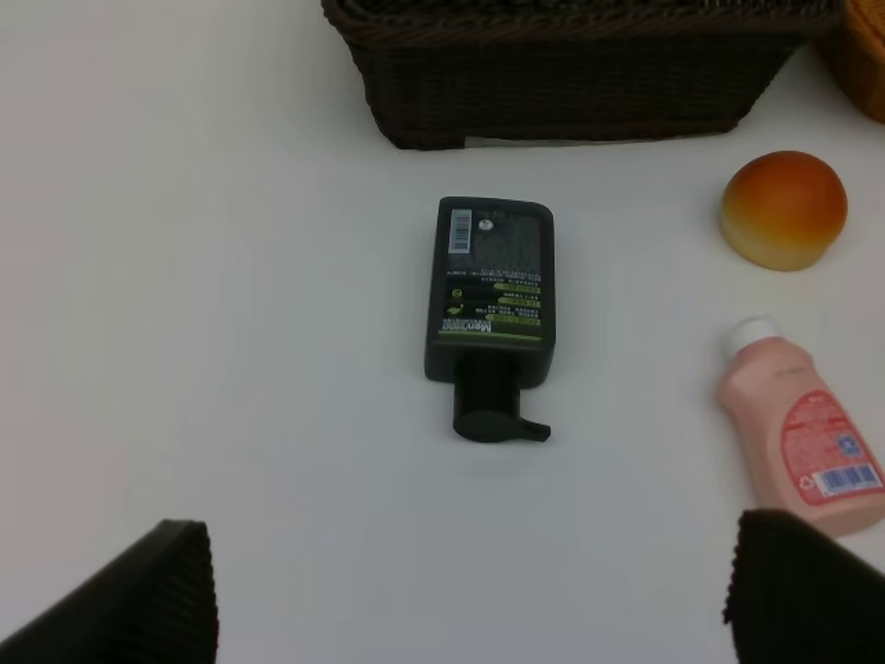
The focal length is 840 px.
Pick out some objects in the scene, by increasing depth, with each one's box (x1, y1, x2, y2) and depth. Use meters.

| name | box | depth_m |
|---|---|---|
| pink bottle | [718, 317, 885, 537] | 0.379 |
| black pump bottle | [425, 198, 556, 443] | 0.407 |
| brown bread bun | [720, 152, 848, 271] | 0.460 |
| dark brown wicker basket | [322, 0, 842, 149] | 0.470 |

